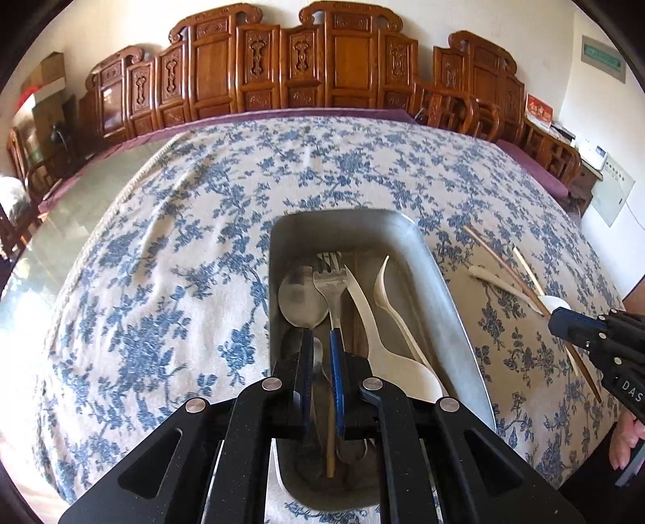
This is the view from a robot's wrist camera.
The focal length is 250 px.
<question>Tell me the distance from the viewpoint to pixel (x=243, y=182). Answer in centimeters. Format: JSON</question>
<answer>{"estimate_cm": 33}</answer>
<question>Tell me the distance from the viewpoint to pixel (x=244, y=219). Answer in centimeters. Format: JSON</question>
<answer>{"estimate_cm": 28}</answer>
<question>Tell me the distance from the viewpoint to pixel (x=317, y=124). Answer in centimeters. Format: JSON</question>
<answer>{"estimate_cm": 52}</answer>
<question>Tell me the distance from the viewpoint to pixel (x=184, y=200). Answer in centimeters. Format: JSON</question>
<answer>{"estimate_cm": 31}</answer>
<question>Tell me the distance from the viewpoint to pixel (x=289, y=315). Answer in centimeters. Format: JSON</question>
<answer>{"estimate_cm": 20}</answer>
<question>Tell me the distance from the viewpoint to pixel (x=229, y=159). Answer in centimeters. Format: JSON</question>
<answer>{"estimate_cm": 39}</answer>
